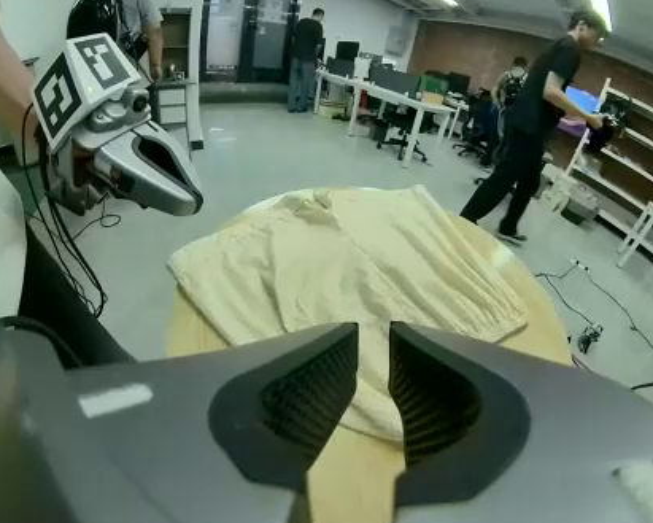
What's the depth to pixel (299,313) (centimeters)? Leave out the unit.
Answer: 29.8
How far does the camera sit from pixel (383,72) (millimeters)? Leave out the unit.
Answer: 2109
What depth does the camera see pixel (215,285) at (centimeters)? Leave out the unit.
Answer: 30.9
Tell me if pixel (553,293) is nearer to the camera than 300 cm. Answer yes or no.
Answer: yes
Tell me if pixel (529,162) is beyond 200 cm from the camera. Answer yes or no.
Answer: no
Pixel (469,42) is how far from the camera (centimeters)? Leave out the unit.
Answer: 292.6
